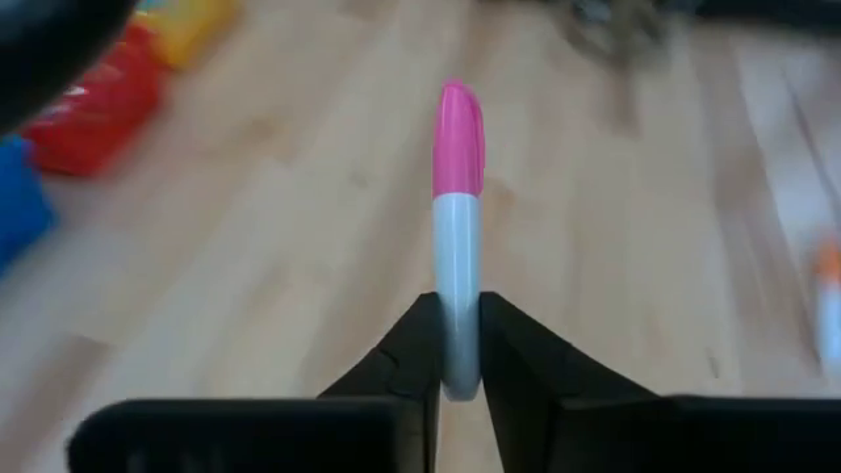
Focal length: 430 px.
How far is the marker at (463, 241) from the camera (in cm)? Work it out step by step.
Actual span ≈ 1.2 cm
Opposite edges: (434, 241), (480, 241)
Span in pixels = 480 - 434 = 46 px
Depth = focal length × actual span / span in pixels = 430 × 1.2 / 46 = 11.2 cm
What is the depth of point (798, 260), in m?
0.258
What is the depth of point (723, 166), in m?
0.307
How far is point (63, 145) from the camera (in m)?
0.252
